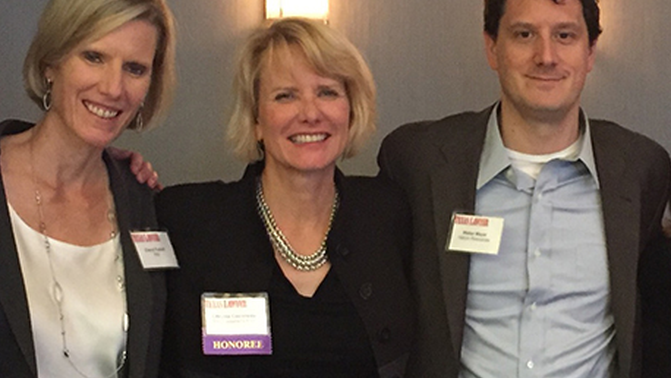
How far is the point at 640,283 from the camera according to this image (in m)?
2.38

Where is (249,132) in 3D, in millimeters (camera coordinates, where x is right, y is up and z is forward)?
(-186, 124, 2387)

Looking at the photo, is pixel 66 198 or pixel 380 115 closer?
pixel 66 198

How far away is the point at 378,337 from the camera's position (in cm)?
218

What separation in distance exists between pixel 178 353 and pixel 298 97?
59cm

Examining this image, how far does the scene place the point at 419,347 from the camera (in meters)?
2.35

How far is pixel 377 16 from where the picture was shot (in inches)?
142

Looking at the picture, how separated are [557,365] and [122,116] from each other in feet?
3.45

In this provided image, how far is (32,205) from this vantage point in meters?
2.21

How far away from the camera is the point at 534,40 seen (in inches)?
92.9

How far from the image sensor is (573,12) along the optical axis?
2.38 metres

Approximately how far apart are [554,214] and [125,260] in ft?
3.02

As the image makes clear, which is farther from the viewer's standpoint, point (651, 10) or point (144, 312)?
point (651, 10)

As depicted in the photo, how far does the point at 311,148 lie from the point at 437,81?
1.53 meters

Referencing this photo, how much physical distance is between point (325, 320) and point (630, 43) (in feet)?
7.32

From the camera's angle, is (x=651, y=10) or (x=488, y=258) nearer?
(x=488, y=258)

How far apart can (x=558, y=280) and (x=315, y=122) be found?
24.7 inches

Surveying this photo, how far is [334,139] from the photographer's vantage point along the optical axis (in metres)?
2.29

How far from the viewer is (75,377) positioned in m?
2.15

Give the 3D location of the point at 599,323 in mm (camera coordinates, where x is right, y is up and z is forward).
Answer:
(580, -294, 2330)

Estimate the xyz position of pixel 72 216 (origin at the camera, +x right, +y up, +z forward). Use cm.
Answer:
(-53, -6, 225)
